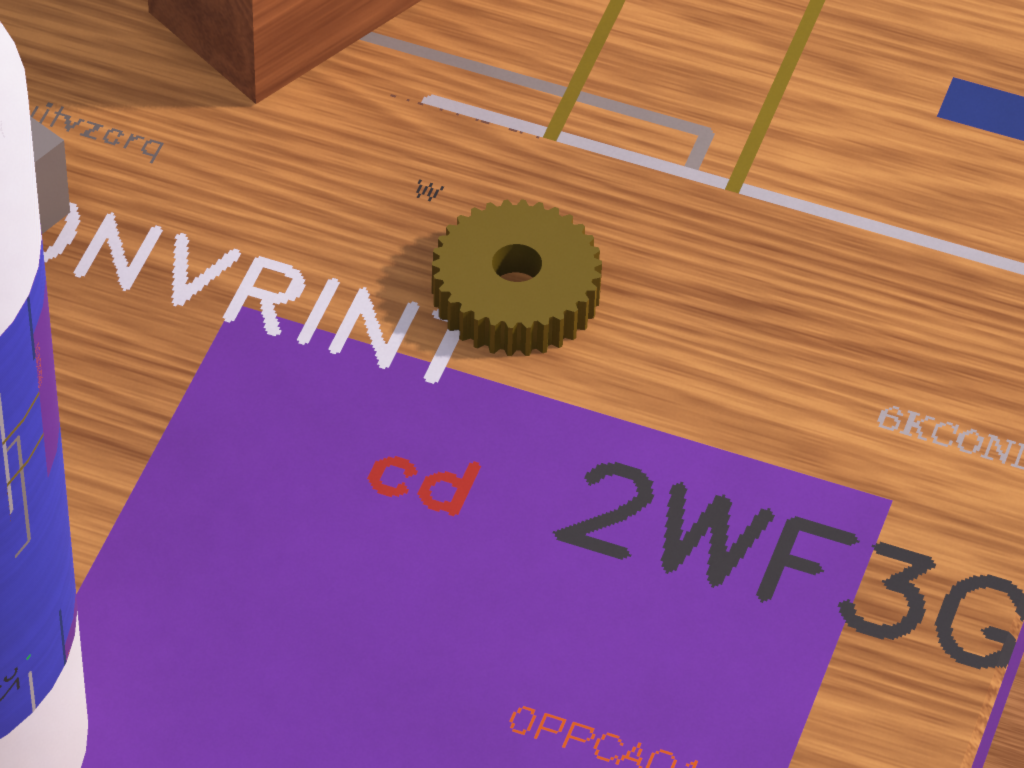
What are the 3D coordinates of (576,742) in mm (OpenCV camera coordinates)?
(13, 73, 852)

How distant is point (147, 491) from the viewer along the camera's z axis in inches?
35.03

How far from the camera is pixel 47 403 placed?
2.482ft

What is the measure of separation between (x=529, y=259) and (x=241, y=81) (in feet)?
0.279

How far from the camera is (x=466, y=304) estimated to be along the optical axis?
912 millimetres

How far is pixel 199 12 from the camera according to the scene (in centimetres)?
95.8

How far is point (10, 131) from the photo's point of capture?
0.699 meters

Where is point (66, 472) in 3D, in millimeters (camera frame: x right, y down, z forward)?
(-95, 19, 892)

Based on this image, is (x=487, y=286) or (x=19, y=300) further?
(x=487, y=286)

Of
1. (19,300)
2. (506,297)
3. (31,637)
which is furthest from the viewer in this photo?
(506,297)

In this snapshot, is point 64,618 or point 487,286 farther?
point 487,286

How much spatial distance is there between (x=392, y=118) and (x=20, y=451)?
9.11 inches

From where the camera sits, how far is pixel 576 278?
918 mm

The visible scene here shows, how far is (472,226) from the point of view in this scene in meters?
0.926

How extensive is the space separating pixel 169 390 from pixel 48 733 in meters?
0.114

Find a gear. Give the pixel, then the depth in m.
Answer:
(510, 303), 0.913 m

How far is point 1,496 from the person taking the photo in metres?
0.750

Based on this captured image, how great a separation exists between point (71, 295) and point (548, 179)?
112 millimetres
